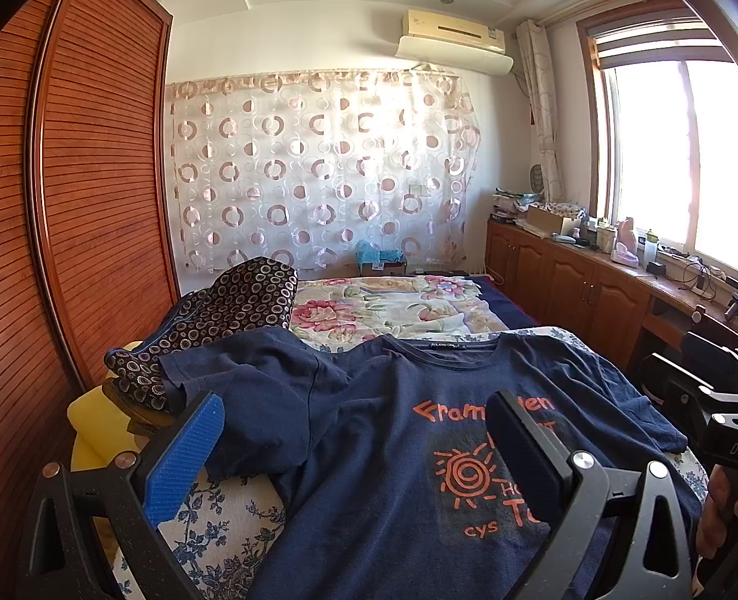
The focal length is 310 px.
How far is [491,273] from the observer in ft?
7.62

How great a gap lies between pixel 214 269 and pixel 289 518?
2.21 metres

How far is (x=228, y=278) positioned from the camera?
0.45m

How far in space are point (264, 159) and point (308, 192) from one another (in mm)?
390

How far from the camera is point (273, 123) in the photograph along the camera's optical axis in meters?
1.80

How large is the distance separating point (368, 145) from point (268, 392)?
6.627 ft

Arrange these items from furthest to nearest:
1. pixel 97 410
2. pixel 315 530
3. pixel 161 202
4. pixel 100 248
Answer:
pixel 161 202, pixel 100 248, pixel 97 410, pixel 315 530

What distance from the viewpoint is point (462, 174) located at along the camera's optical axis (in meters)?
2.11

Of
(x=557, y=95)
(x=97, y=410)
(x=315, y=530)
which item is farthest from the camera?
(x=557, y=95)

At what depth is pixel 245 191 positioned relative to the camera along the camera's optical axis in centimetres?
194.0

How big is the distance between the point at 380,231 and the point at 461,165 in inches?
30.88

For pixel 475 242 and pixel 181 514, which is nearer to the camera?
pixel 181 514

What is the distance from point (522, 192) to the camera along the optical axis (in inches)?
88.38

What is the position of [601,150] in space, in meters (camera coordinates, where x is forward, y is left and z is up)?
(1.449, -1.521, 0.978)

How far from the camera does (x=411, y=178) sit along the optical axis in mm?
2076

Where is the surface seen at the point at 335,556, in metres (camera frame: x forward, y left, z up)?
(0.179, 0.023, -0.194)

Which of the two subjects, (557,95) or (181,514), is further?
(557,95)

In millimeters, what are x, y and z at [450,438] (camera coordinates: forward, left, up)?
(315, -91, -152)

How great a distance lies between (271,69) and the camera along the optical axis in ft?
5.42

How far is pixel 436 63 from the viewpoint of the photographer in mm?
1793

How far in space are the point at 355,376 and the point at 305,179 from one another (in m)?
1.86

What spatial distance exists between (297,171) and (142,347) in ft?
6.24

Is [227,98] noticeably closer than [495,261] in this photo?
Yes
